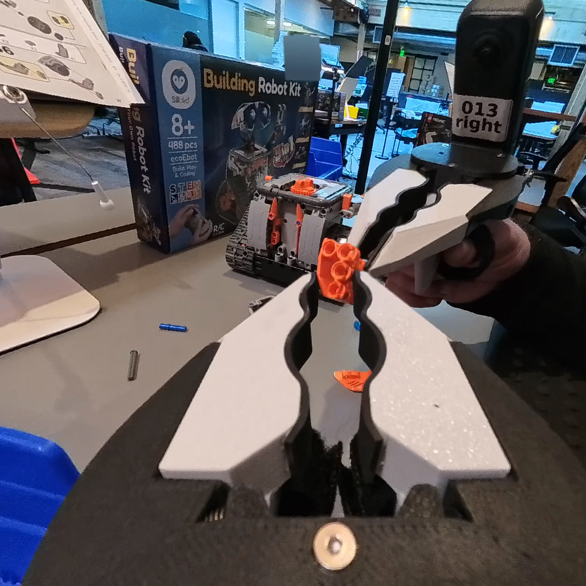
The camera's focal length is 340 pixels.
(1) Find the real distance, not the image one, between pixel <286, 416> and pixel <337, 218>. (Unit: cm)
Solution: 34.8 centimetres.
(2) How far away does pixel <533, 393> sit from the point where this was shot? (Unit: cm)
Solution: 26.0 centimetres.
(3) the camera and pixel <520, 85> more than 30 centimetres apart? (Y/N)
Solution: N.
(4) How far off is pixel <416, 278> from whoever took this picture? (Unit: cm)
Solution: 19.4 centimetres.
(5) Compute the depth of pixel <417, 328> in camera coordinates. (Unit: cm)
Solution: 9.5 centimetres.
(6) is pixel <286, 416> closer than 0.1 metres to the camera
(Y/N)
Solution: Y.
